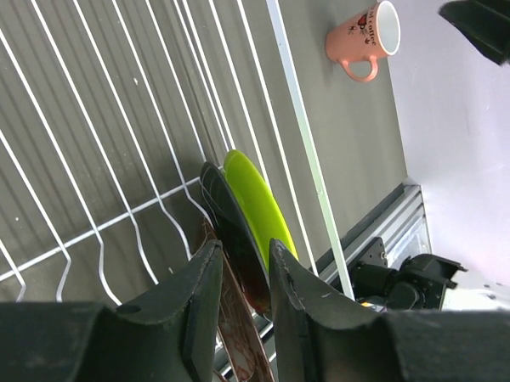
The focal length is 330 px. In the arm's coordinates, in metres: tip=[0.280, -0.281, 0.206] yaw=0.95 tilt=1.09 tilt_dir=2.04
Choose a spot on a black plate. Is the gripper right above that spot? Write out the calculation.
Black plate: at (225, 212)
Going straight down, the gripper lands at: (104, 231)
Error right in the image ≈ 0.050 m
Error up in the image ≈ 0.016 m
Image right, in the arm's axes = (cos(yaw), sin(yaw)) = (cos(0.95), sin(0.95)) = (0.582, 0.813)
Image up, in the arm's axes = (-sin(yaw), cos(yaw)) = (-0.813, 0.582)
Move = error right × image right + error up × image up = 0.050 × (0.582, 0.813) + 0.016 × (-0.813, 0.582) = (0.016, 0.050) m
Target = tip + move = (0.280, -0.281) + (0.016, 0.050) = (0.296, -0.231) m
Distance to move = √(0.016² + 0.050²) = 0.052 m
Lined up (within 0.02 m)? 0.052 ≥ 0.02, so no
